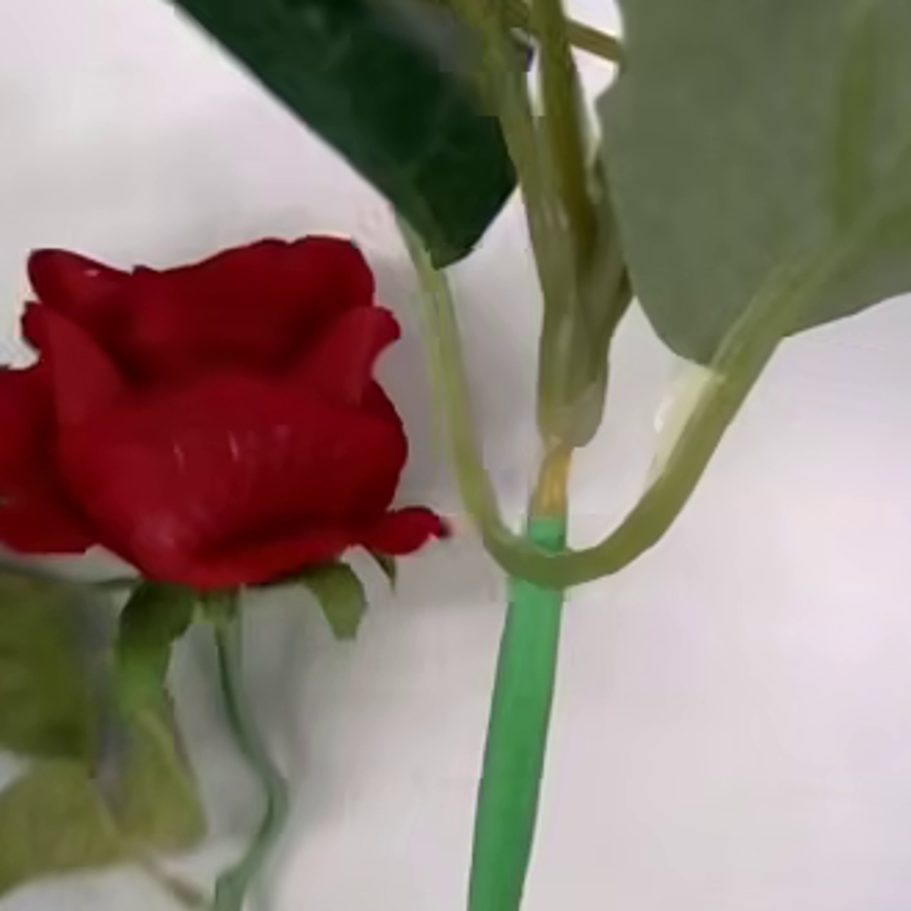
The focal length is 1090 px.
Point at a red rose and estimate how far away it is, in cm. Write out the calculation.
Location: (247, 415)
Edge pixels: (188, 267), (204, 589)
Size in the image = √((204 − 188)² + (589 − 267)²) = 322 px
Actual size ≈ 5.7 cm
Depth = focal length × actual size ÷ size in the image = 1090 × 5.7 ÷ 322 = 19.3 cm
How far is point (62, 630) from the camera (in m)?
0.256
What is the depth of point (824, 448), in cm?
21.7
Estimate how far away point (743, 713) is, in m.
0.230
